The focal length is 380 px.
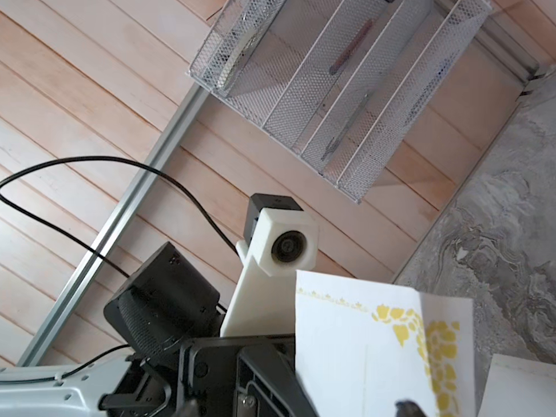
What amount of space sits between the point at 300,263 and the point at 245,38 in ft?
1.40

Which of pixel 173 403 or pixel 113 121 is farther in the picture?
pixel 113 121

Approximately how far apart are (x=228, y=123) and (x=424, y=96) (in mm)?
319

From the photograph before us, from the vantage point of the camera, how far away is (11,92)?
653 millimetres

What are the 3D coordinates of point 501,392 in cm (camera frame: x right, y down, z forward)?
(19.8, 15.1, 32.7)

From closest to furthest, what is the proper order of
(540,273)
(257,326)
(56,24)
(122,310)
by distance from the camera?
(257,326), (122,310), (540,273), (56,24)

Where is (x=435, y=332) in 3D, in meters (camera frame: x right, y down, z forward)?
(0.046, 0.033, 0.108)

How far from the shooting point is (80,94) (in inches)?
25.70

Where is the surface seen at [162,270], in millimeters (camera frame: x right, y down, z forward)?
(-79, 40, 271)

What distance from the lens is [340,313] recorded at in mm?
150

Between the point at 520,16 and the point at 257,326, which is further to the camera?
the point at 520,16

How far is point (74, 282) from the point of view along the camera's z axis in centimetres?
67.7

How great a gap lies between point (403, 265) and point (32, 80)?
0.69m

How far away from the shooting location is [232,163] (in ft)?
2.18

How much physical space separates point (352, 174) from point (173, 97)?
12.66 inches

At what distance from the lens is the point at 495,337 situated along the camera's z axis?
376 millimetres

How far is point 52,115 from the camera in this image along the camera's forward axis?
657 millimetres

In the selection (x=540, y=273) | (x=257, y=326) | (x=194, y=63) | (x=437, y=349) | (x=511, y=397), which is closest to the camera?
(x=437, y=349)

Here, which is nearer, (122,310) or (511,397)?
(122,310)

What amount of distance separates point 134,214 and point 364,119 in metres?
0.41

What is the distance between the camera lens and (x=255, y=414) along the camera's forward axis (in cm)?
19.7

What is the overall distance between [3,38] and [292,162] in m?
0.50

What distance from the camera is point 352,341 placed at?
0.14 meters
